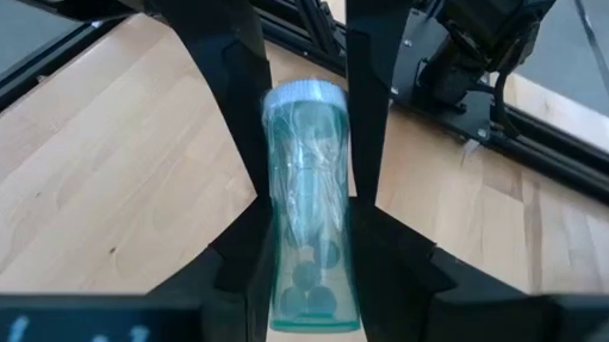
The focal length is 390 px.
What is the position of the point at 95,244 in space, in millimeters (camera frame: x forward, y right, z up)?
(264, -148, -52)

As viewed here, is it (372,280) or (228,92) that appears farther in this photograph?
(228,92)

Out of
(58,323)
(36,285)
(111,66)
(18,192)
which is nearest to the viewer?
(58,323)

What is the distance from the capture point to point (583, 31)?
315.7 cm

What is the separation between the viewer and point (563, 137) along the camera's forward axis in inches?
19.30

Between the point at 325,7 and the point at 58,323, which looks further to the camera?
the point at 325,7

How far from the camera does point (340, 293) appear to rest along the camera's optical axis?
3.58 inches

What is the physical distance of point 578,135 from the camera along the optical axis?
0.547 meters

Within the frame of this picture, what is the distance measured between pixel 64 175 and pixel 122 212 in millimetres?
55

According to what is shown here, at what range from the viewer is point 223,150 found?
0.347 metres

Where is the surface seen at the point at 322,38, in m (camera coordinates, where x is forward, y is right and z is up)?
(0.442, 0.020, 0.153)

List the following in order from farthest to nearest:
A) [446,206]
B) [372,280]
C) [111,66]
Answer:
[446,206] > [111,66] > [372,280]

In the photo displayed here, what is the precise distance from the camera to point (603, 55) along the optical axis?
2969 millimetres

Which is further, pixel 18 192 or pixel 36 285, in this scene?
pixel 18 192

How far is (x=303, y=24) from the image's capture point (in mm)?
474

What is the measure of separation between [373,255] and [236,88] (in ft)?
0.201

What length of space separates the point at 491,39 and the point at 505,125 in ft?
0.464

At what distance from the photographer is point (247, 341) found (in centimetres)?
6.4

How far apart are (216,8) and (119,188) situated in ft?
0.762

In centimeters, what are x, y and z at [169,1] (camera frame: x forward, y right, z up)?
(10.3, -3.8, 4.7)

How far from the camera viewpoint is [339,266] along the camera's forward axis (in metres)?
0.093

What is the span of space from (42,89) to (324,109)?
1.066ft

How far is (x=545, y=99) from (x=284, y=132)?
601 mm
